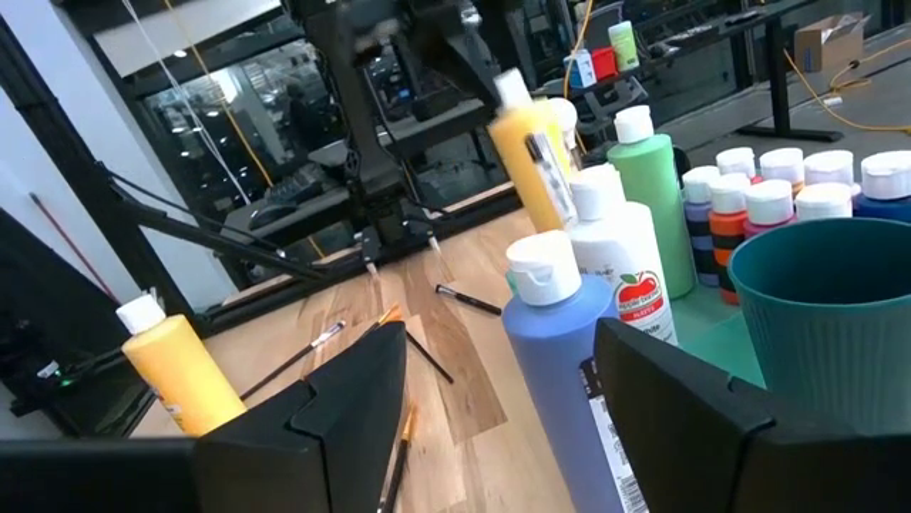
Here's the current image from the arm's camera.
<question>After swapping the positions of the white bottle at (612, 234) and the ribbed teal cup in an editor, which side of the white bottle at (612, 234) is the ribbed teal cup on, left or right?</question>
<answer>left</answer>
<question>Would a robot that believes the blue bottle at (561, 301) is further right than the ribbed teal cup in this view be mistaken?</question>
<answer>yes</answer>
<question>Suppose the picture is rotated 180 degrees. Which side of the gripper would the white bottle at (612, 234) then be on, right or left?</question>
<answer>left</answer>
